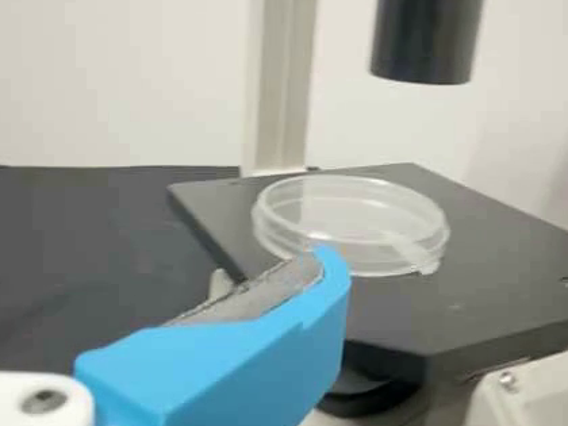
depth reading for the petri dish at [350, 219]:
27.7 cm
range to the point at [400, 264]:
25.0 cm
farther item, the point at [286, 249] vs the point at [310, 7]:
the point at [310, 7]
the point at [449, 102] depth from viewpoint:
51.5 cm
more remote of the point at [540, 41] and the point at [114, 310]:
the point at [114, 310]
the point at [119, 115] depth value:
84.1 cm
the point at [449, 102] ↔ the petri dish at [350, 219] distance:
28.1 cm
